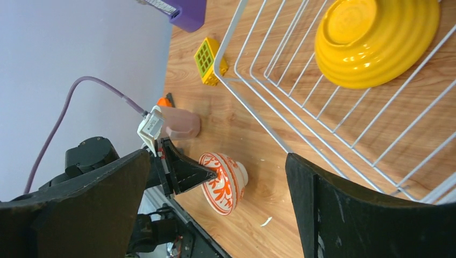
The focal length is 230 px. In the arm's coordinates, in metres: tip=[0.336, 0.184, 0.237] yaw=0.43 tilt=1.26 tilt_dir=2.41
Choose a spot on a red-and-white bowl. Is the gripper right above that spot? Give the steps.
Red-and-white bowl: pixel (223, 189)
Spot straight below the gripper: (348, 161)
Gap right in the image ≈ -0.217 m
Gap up in the image ≈ -0.044 m
Image right, in the arm's axes = (cos(yaw), sin(yaw)) = (cos(0.43), sin(0.43)) = (0.909, 0.417)
Image up, in the arm's axes = (-sin(yaw), cos(yaw)) = (-0.417, 0.909)
Move = gap right · image right + gap up · image up = -0.217 · (0.909, 0.417) + (-0.044) · (-0.417, 0.909) = (-0.179, -0.130) m
New position = tip + move = (0.336, 0.184) + (-0.179, -0.130) = (0.157, 0.054) m
Length of the move = √((-0.179)² + (-0.130)²) = 0.221 m
Lined up (within 0.02 m)? 0.221 ≥ 0.02, so no
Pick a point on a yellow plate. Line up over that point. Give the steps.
Yellow plate: pixel (376, 33)
Spot straight below the gripper: (348, 161)
Gap right in the image ≈ 0.055 m
Gap up in the image ≈ 0.119 m
Image right, in the arm's axes = (cos(yaw), sin(yaw)) = (cos(0.43), sin(0.43)) = (0.909, 0.417)
Image up, in the arm's axes = (-sin(yaw), cos(yaw)) = (-0.417, 0.909)
Move = gap right · image right + gap up · image up = 0.055 · (0.909, 0.417) + 0.119 · (-0.417, 0.909) = (0.000, 0.131) m
New position = tip + move = (0.336, 0.184) + (0.000, 0.131) = (0.336, 0.315) m
Length of the move = √(0.000² + 0.131²) = 0.131 m
Lined up already (within 0.02 m)? 0.131 ≥ 0.02, so no
